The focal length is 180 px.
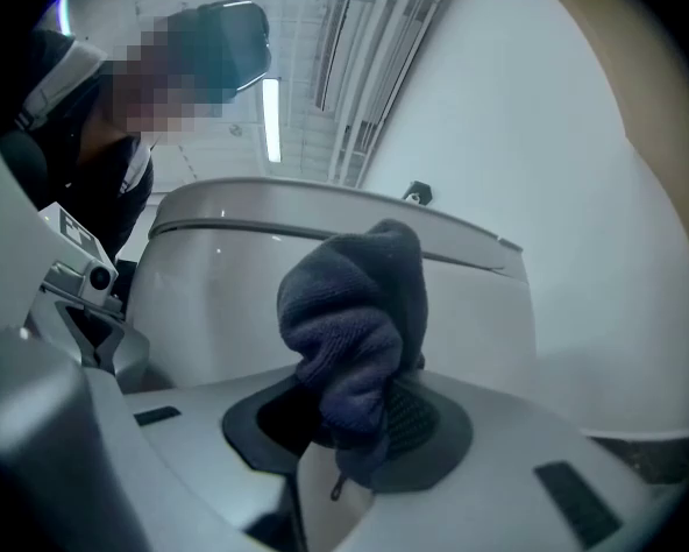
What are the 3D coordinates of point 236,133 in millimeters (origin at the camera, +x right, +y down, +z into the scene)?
(-1428, -1880, 1738)

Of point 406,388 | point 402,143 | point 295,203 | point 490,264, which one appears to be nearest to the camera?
point 406,388

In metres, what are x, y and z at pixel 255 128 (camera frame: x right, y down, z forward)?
(-1.096, -1.799, 1.652)

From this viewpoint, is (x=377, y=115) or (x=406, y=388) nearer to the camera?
(x=406, y=388)

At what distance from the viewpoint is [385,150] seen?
1570mm

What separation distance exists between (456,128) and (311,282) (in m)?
1.01

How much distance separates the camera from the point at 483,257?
0.664 feet

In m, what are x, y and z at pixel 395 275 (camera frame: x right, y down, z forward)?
(0.022, 0.000, 0.076)

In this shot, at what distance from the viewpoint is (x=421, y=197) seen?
78.9cm

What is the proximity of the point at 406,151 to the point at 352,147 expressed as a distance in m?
1.07

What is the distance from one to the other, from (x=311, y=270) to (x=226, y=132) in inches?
115.43

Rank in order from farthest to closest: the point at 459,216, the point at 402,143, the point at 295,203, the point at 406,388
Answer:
the point at 402,143 > the point at 459,216 > the point at 295,203 > the point at 406,388

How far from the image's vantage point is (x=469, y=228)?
202mm

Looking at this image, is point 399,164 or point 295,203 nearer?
point 295,203

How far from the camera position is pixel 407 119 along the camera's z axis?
1.09 m

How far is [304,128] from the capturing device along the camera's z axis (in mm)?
1955

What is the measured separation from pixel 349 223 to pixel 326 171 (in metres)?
3.03

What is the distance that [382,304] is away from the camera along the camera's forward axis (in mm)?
81

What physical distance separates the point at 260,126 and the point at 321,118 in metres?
0.78

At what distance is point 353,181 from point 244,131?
1.67 meters

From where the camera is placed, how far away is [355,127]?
63.85 inches

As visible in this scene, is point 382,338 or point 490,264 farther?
point 490,264

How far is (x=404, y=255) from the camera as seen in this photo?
2.96 inches
